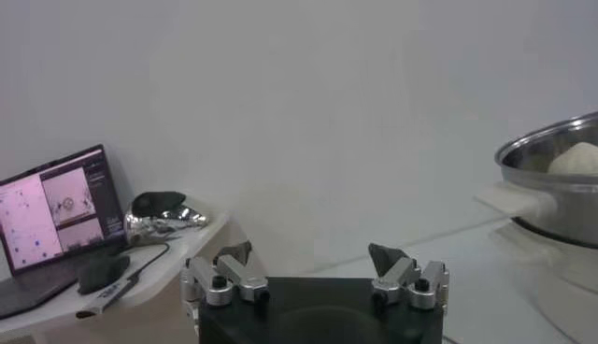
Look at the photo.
Q: For the laptop at pixel (55, 206) and the steamer at pixel (550, 183), which is farther from the camera? Use a full sentence.
A: As for the laptop at pixel (55, 206) and the steamer at pixel (550, 183), the farther away is the laptop.
Q: Quick one: depth of the point at (220, 78)? Use a full sentence.
A: The estimated depth of the point at (220, 78) from the camera is 69.8 cm.
Q: Depth ordering question: the point at (473, 93) in front of the point at (524, 253) relative to the camera? Return a boolean.
A: False
